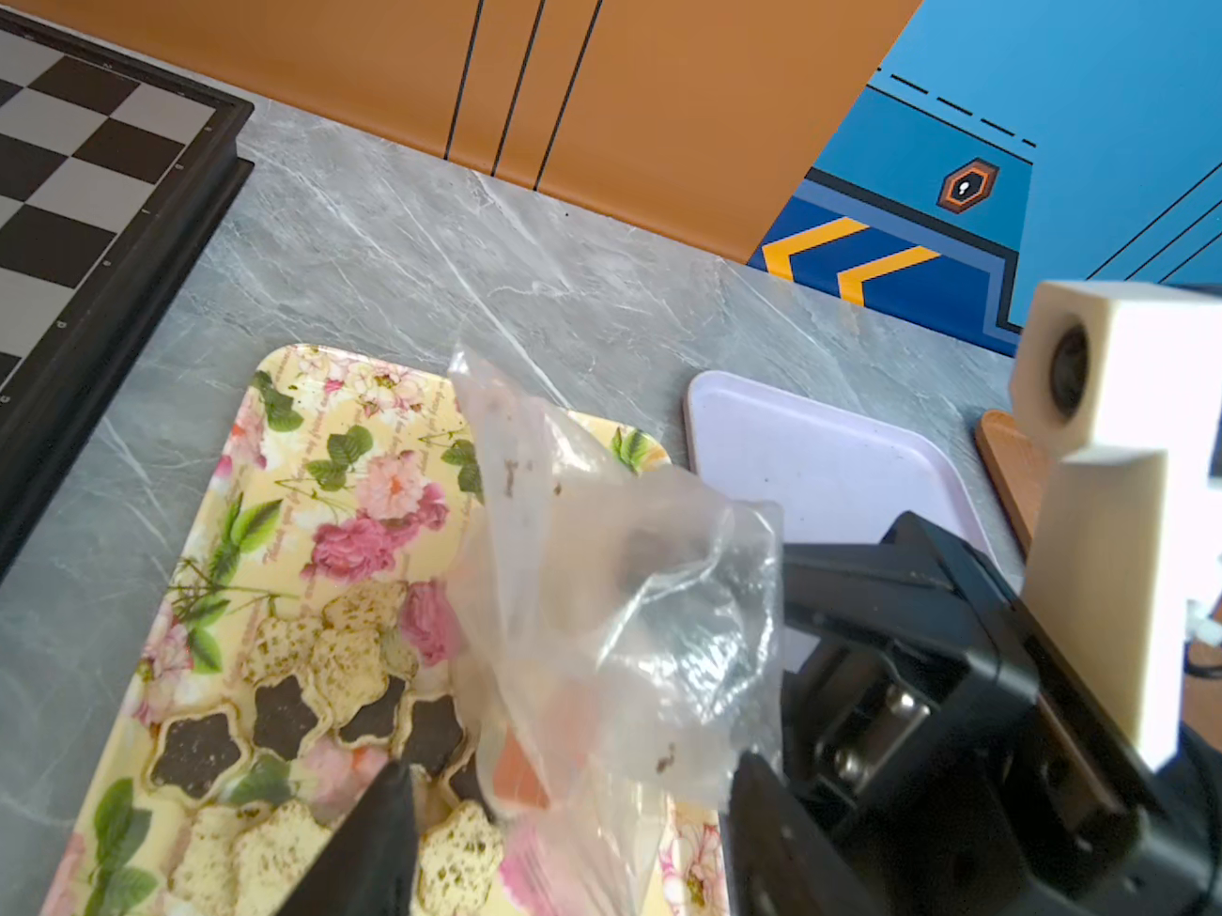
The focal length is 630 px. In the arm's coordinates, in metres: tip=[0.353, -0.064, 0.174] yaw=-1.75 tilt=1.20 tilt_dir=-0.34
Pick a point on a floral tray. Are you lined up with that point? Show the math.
Floral tray: at (300, 483)
Where the gripper would land, going straight down: (395, 904)
Offset right in the image ≈ -0.066 m
Offset up in the image ≈ 0.140 m
Image right, in the arm's axes = (cos(yaw), sin(yaw)) = (cos(-1.75), sin(-1.75)) = (-0.178, -0.984)
Image up, in the arm's axes = (-sin(yaw), cos(yaw)) = (0.984, -0.178)
Move = offset right · image right + offset up · image up = -0.066 · (-0.178, -0.984) + 0.140 · (0.984, -0.178) = (0.150, 0.040) m
New position = tip + move = (0.353, -0.064) + (0.150, 0.040) = (0.503, -0.024) m
Length of the move = √(0.150² + 0.040²) = 0.155 m
Lined up (within 0.02 m)? 0.155 ≥ 0.02, so no
